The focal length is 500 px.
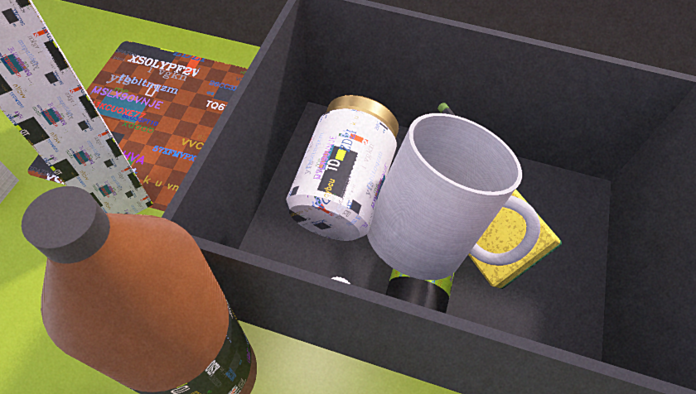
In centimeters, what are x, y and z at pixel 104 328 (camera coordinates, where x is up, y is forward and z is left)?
(-6.4, 24.5, 11.8)

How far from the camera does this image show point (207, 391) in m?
0.368

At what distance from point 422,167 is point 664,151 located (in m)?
0.288

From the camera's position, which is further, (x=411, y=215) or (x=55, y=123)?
(x=55, y=123)

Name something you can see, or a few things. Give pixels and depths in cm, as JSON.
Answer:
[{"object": "mug", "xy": [443, 210], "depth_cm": 35.8}, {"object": "jar", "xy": [344, 169], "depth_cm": 39.7}, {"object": "bottle", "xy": [135, 299], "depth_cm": 24.5}]

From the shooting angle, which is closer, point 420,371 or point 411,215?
point 411,215

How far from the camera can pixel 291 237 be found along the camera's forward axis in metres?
0.552

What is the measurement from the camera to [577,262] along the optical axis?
546 mm

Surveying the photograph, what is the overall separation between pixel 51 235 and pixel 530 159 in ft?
1.760

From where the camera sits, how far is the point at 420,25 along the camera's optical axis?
0.500m

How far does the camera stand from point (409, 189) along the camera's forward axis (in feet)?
1.204

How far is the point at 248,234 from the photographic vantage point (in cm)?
55.2

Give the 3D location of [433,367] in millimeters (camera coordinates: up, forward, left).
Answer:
(-147, 432, -74)

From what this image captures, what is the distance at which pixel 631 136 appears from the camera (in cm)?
53.6

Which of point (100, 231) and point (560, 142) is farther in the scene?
point (560, 142)

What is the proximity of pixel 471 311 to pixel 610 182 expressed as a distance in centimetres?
24.6

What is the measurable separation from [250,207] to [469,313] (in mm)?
255

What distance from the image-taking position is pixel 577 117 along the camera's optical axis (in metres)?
0.537
